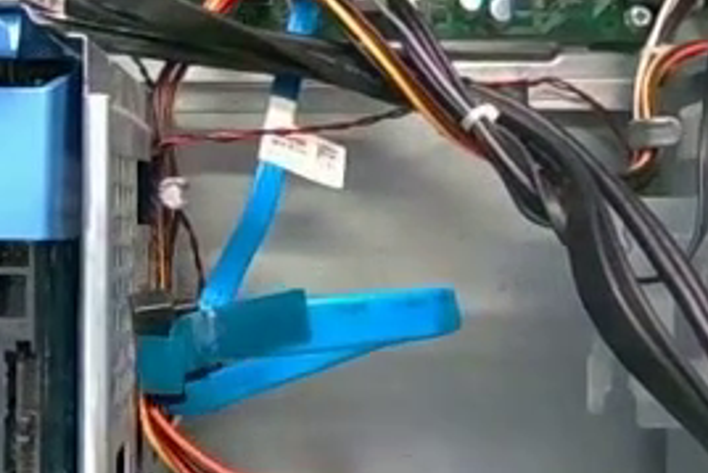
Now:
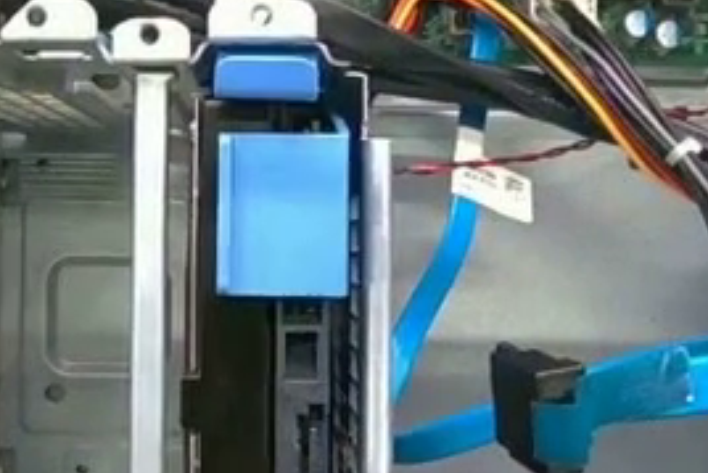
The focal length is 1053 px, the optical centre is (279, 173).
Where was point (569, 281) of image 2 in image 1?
[419, 251]
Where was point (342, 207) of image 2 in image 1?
[40, 155]
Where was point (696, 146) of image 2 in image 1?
[492, 111]
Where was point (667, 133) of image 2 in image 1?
[462, 99]
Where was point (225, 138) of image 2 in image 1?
out of view
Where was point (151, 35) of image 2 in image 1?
out of view
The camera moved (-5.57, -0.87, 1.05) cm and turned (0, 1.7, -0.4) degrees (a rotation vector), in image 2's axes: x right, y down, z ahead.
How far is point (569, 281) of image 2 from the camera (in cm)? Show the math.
Match in image 1: (419, 251)
Lens distortion: small
Without the rotation = (419, 251) rotated by (0, -1.7, 0.4) degrees = (387, 252)
Shift in x = 387 − 569 = -182 px
Pixels from centre = 387 − 279 = 108 px
Depth = (focal length × move right − pixels from centre × move ahead) ÷ shift = (1053 × (-5.57) − 108 × 1.05) ÷ (-182) = (-5865.21 − 113.4) ÷ (-182) = -5978.61 ÷ (-182) = 32.8 cm
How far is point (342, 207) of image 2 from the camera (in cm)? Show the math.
Match in image 1: (40, 155)
Lens distortion: small
Without the rotation = (40, 155) rotated by (0, -1.7, 0.4) degrees = (7, 153)
Shift in x = 7 − 342 = -335 px
Pixels from centre = 7 − 279 = -272 px
Depth = (focal length × move right − pixels from centre × move ahead) ÷ shift = (1053 × (-5.57) − (-272) × 1.05) ÷ (-335) = (-5865.21 − (-285.6)) ÷ (-335) = -5579.61 ÷ (-335) = 16.7 cm
